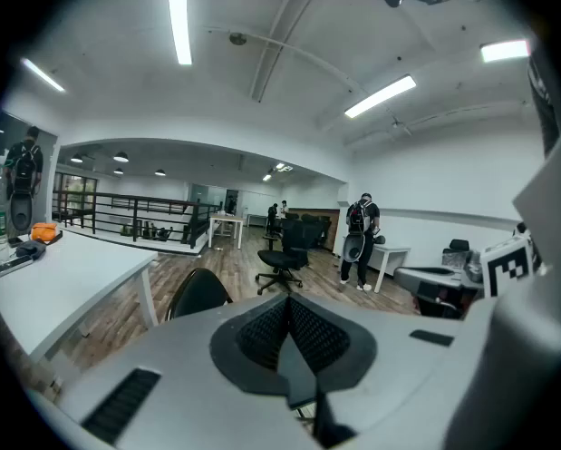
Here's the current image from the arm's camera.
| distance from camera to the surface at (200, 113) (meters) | 2.1 |
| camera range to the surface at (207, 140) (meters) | 2.3 |
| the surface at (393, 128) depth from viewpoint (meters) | 2.0 |
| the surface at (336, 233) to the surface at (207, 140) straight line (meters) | 4.0 |
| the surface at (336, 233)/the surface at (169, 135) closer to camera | surface at (169, 135) |
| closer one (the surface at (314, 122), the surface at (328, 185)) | surface at (314, 122) |
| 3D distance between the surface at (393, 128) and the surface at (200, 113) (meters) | 4.0 |
